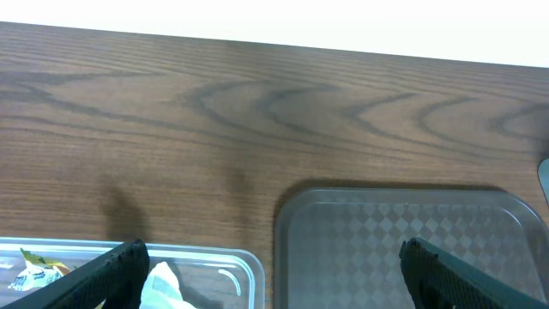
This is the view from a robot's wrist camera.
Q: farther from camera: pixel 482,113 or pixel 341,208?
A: Pixel 482,113
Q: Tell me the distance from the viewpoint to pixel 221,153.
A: 320 millimeters
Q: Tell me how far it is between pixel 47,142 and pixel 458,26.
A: 512 millimeters
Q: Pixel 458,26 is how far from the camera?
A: 351 millimeters
